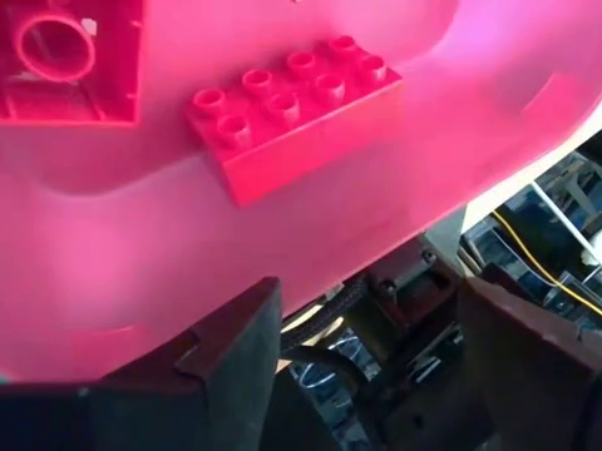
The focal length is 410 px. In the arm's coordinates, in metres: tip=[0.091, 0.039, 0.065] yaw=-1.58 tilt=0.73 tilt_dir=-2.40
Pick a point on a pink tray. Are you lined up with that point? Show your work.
Pink tray: at (307, 238)
Where the gripper would land if it went straight down: (300, 199)
Gap right in the image ≈ -0.003 m
Gap up in the image ≈ -0.007 m
Image right, in the arm's axes = (cos(yaw), sin(yaw)) = (cos(-1.58), sin(-1.58)) = (-0.009, -1.000)
Image up, in the arm's axes = (-sin(yaw), cos(yaw)) = (1.000, -0.009)
Move = gap right × image right + gap up × image up = -0.003 × (-0.009, -1.000) + (-0.007) × (1.000, -0.009) = (-0.007, 0.003) m
Target = tip + move = (0.091, 0.039) + (-0.007, 0.003) = (0.084, 0.042) m
Distance to move = √((-0.007)² + 0.003²) = 0.008 m
Lined up (within 0.02 m)? 0.008 < 0.02, so yes
